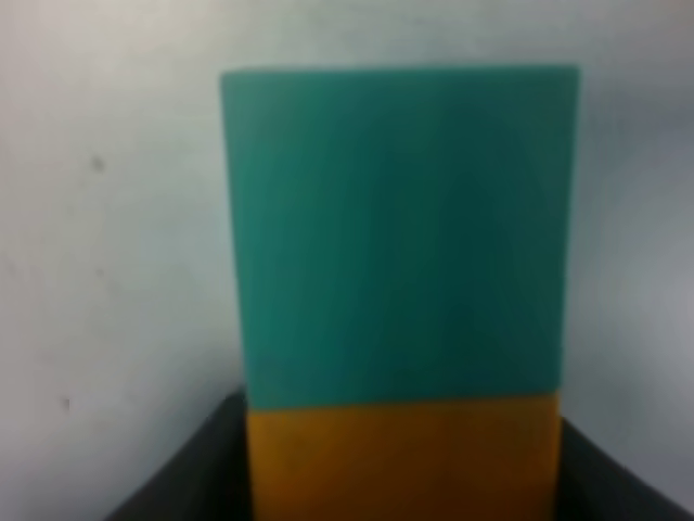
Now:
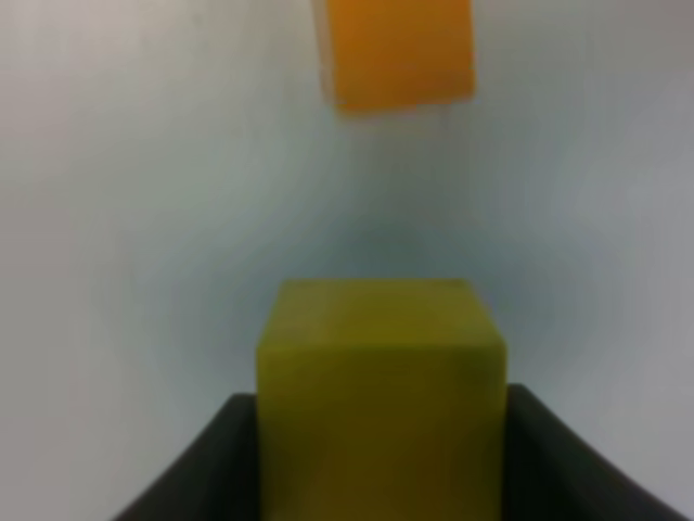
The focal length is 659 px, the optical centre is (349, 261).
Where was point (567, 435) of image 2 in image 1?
on the gripper
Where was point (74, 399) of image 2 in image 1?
out of view
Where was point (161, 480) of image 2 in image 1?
on the gripper
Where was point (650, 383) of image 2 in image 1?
out of view
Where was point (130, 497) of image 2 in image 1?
on the gripper
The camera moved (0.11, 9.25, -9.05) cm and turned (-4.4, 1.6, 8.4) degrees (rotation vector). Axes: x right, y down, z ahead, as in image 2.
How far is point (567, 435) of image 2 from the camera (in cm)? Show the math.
Match in image 1: it moves with the camera, so can't triangulate
Depth ≈ 12.2 cm
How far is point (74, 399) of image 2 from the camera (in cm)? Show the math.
Match in image 1: out of view, so can't triangulate
Depth ≈ 24.0 cm
